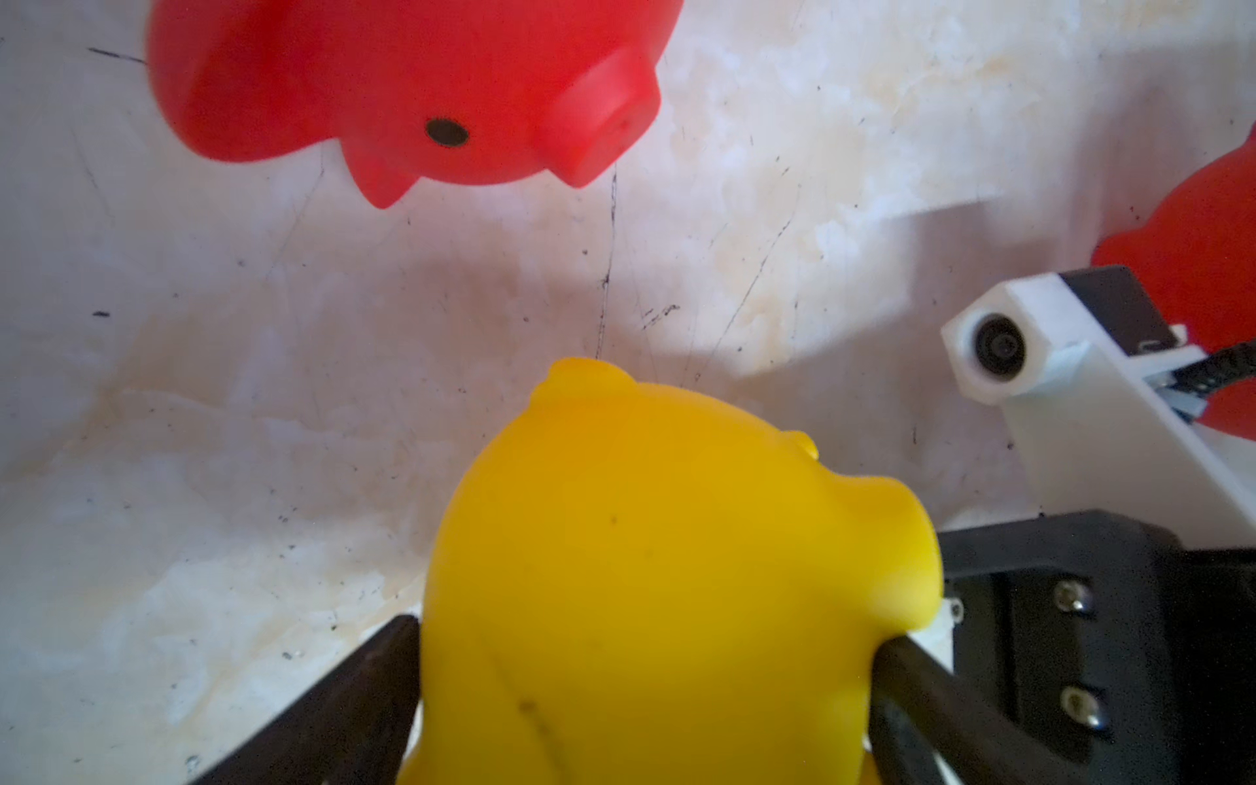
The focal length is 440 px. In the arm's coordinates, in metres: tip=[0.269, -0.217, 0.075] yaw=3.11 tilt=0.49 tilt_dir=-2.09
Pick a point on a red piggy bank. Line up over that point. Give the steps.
Red piggy bank: at (477, 91)
Spot straight below the gripper: (589, 529)
Error right in the image ≈ -0.029 m
Error up in the image ≈ 0.100 m
Image right, in the arm's axes = (cos(yaw), sin(yaw)) = (cos(3.11), sin(3.11)) = (-1.000, 0.032)
Image up, in the arm's axes = (-sin(yaw), cos(yaw)) = (-0.032, -1.000)
Move = error right * image right + error up * image up = -0.029 * (-1.000, 0.032) + 0.100 * (-0.032, -1.000) = (0.026, -0.101) m
Goal = tip + move = (0.269, -0.217) + (0.026, -0.101) = (0.295, -0.318) m
Length of the move = sqrt(0.026^2 + (-0.101)^2) = 0.104 m
Already lined up (within 0.02 m)? 0.104 >= 0.02, so no
